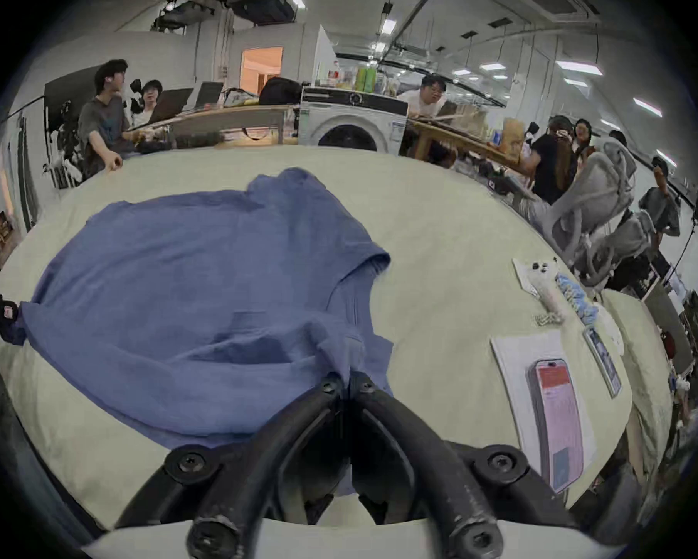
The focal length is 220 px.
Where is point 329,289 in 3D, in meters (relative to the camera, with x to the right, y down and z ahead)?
(-0.020, 0.010, 0.225)

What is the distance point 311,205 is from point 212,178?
1.079 ft

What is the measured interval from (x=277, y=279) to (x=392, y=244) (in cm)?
17.1

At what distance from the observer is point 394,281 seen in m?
0.26

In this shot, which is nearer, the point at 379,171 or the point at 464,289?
the point at 464,289

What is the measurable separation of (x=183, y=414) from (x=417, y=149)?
4.686 ft

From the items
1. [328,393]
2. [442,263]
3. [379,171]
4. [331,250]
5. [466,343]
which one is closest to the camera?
[328,393]

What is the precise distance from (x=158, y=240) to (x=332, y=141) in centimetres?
113.3

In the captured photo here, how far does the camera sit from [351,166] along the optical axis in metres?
0.60

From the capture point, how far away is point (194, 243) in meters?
0.25

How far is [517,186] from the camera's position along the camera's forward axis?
876 mm

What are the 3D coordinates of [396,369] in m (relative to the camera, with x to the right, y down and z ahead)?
(0.041, 0.077, 0.177)

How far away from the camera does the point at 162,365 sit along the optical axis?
0.395ft

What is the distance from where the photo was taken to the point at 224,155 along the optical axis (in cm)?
61.9

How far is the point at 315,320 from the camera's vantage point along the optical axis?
0.16 meters

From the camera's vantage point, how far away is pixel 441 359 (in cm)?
18.8

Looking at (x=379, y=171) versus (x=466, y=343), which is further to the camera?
(x=379, y=171)

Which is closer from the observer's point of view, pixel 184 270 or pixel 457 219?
pixel 184 270

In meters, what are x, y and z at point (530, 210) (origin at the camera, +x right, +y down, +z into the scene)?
(1.016, -0.380, 0.911)

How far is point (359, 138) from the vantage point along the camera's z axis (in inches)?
42.13

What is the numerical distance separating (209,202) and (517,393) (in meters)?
0.51

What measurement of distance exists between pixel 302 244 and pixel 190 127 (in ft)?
4.62

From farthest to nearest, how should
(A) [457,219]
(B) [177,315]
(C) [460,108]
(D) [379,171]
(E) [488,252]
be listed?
(C) [460,108]
(D) [379,171]
(A) [457,219]
(E) [488,252]
(B) [177,315]
